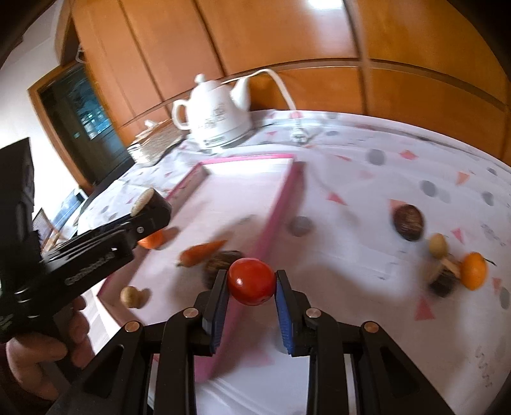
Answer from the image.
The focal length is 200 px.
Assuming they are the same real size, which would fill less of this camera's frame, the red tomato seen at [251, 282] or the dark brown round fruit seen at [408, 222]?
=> the dark brown round fruit
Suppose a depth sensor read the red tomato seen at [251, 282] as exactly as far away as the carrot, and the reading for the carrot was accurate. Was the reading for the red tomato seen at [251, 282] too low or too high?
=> too high
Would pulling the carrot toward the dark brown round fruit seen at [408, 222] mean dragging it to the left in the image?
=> no
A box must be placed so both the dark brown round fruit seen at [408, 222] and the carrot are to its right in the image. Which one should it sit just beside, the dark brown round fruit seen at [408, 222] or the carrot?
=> the carrot
